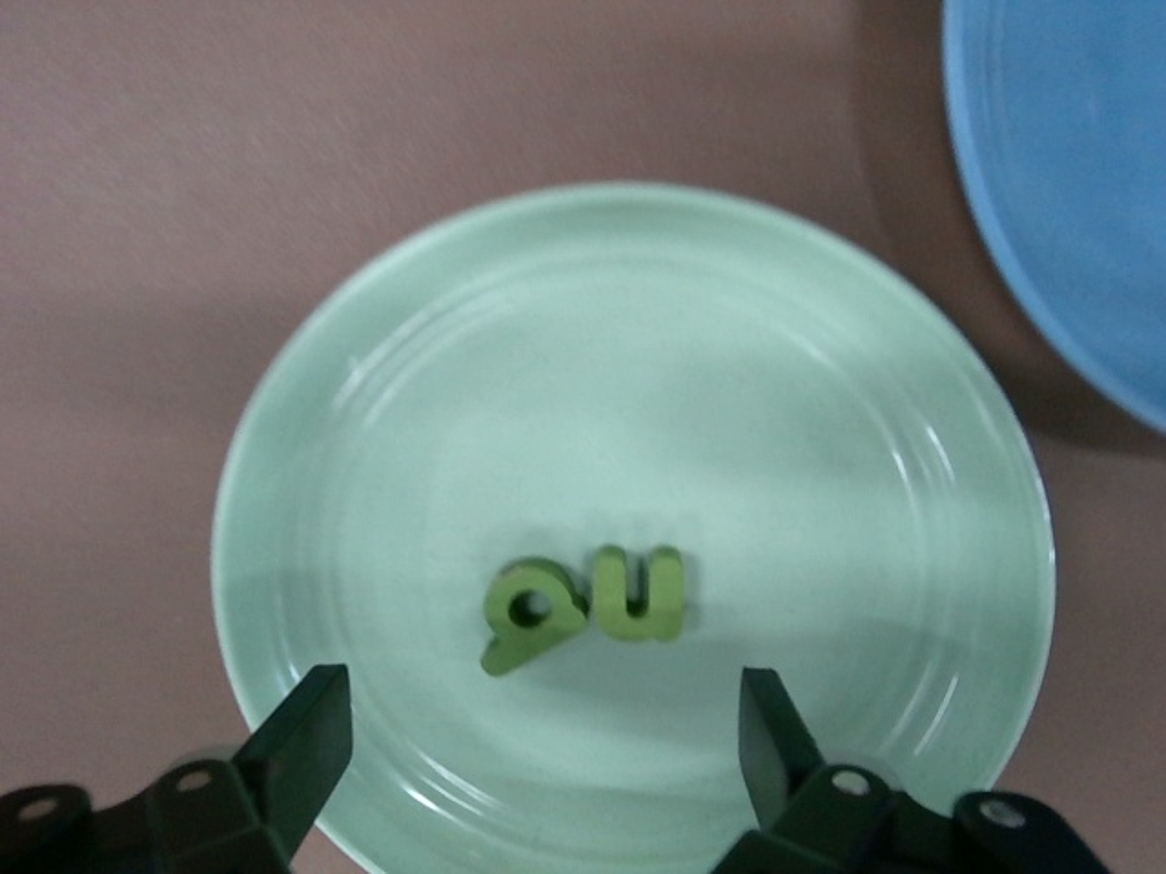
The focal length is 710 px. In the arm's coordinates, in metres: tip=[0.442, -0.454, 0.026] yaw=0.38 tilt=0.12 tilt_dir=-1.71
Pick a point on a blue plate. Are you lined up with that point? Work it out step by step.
Blue plate: pixel (1053, 81)
Spot straight below the gripper: (558, 648)
Error right in the picture ≈ 0.114 m
Error up in the picture ≈ 0.140 m
Picture right, in the arm's axes = (cos(yaw), sin(yaw)) = (cos(0.38), sin(0.38)) = (0.929, 0.371)
Picture up, in the arm's axes = (-sin(yaw), cos(yaw)) = (-0.371, 0.929)
Move = error right × picture right + error up × picture up = 0.114 × (0.929, 0.371) + 0.140 × (-0.371, 0.929) = (0.054, 0.172) m
New position = tip + move = (0.442, -0.454) + (0.054, 0.172) = (0.496, -0.282) m
Distance to move = √(0.054² + 0.172²) = 0.180 m
Lined up (within 0.02 m)? 0.180 ≥ 0.02, so no
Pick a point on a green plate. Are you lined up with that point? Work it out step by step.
Green plate: pixel (572, 372)
Spot straight below the gripper: (558, 648)
Error right in the picture ≈ 0.006 m
Error up in the picture ≈ 0.076 m
Picture right, in the arm's axes = (cos(yaw), sin(yaw)) = (cos(0.38), sin(0.38)) = (0.929, 0.371)
Picture up, in the arm's axes = (-sin(yaw), cos(yaw)) = (-0.371, 0.929)
Move = error right × picture right + error up × picture up = 0.006 × (0.929, 0.371) + 0.076 × (-0.371, 0.929) = (-0.023, 0.073) m
New position = tip + move = (0.442, -0.454) + (-0.023, 0.073) = (0.419, -0.381) m
Distance to move = √((-0.023)² + 0.073²) = 0.077 m
Lined up (within 0.02 m)? 0.077 ≥ 0.02, so no
